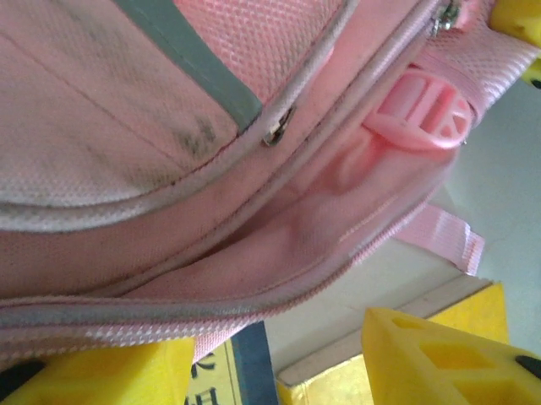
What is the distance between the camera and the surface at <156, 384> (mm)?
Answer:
69 millimetres
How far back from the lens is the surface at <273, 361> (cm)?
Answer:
15 centimetres
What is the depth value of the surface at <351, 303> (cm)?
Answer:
17 centimetres
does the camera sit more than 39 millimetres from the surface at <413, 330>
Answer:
yes
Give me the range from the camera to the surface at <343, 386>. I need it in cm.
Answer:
15 centimetres
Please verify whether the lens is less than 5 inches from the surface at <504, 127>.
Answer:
no
